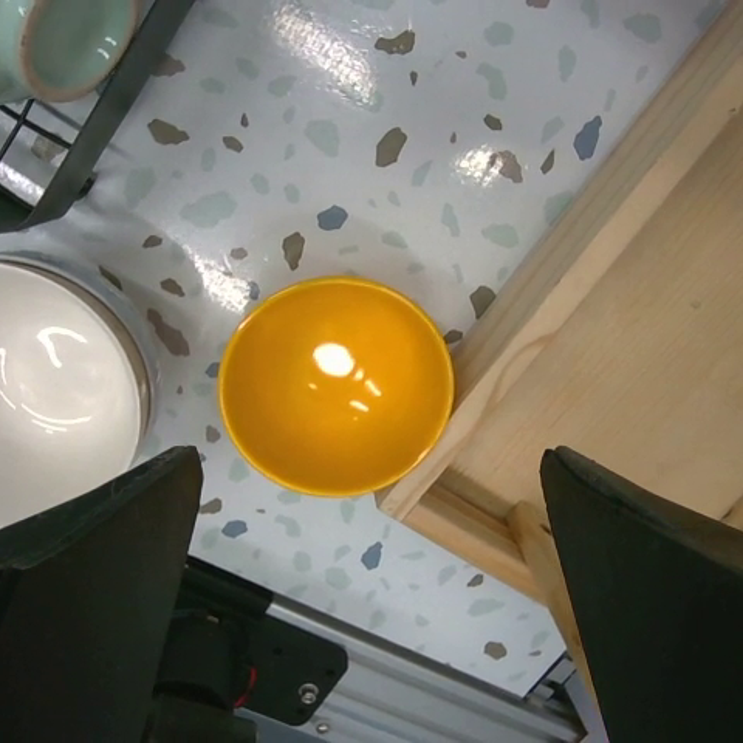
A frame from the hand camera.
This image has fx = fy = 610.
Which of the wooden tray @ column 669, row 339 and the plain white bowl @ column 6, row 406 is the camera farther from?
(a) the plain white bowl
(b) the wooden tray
(b) the wooden tray
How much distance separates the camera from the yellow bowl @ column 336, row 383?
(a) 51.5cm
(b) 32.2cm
(b) 32.2cm
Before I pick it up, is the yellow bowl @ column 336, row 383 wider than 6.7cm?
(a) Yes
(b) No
(a) Yes
